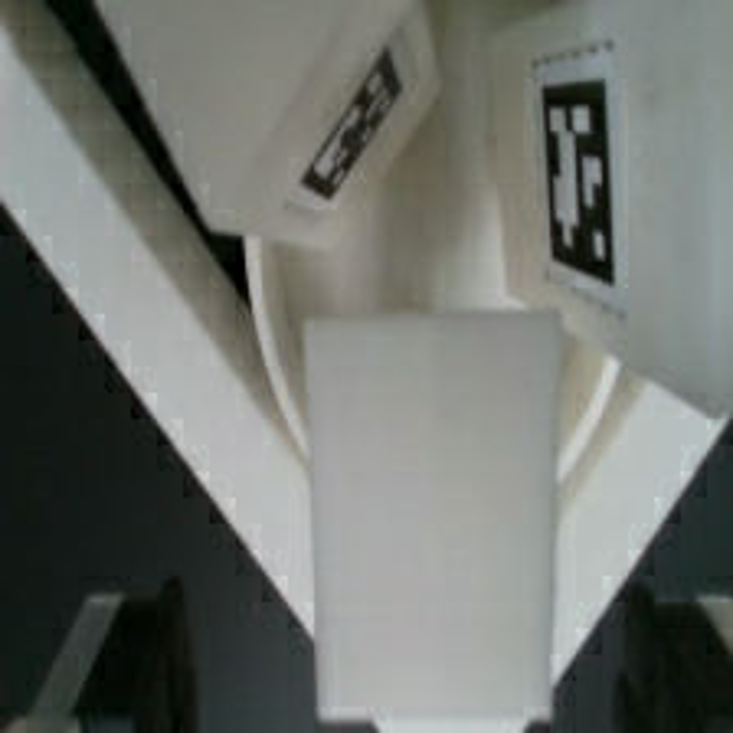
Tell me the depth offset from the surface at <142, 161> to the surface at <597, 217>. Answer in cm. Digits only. -5.6
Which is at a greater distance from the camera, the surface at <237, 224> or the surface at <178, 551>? surface at <178, 551>
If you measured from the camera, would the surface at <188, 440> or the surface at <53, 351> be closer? surface at <188, 440>
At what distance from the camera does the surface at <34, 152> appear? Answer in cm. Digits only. 12.8
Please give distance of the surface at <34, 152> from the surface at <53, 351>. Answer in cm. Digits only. 5.0
